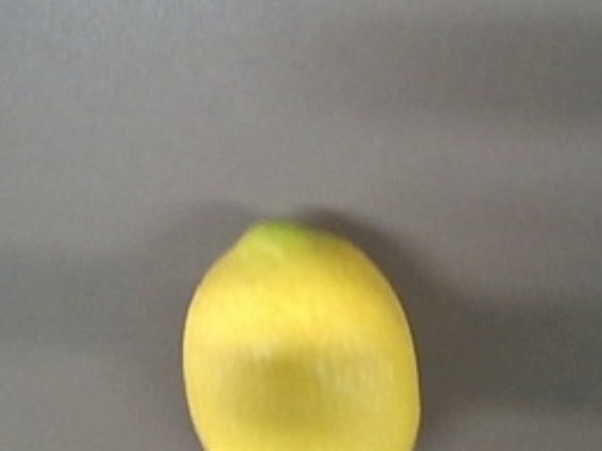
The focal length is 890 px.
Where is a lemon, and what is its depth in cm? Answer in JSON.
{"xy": [296, 335], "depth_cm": 22.5}
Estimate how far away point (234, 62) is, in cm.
25.5
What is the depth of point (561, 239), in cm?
26.2
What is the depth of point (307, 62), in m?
0.254
